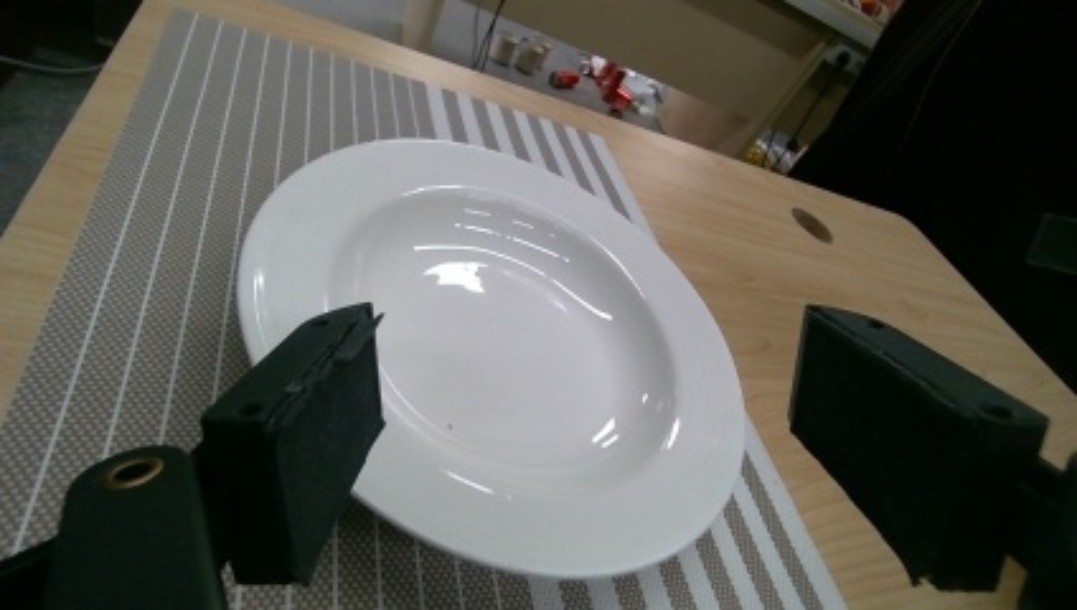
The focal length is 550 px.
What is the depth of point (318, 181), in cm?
22.1
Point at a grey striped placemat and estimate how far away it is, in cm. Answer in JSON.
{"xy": [252, 102], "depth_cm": 28.9}
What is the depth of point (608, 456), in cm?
22.3
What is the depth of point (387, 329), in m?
0.23
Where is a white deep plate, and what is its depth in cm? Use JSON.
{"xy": [555, 458], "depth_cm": 22.2}
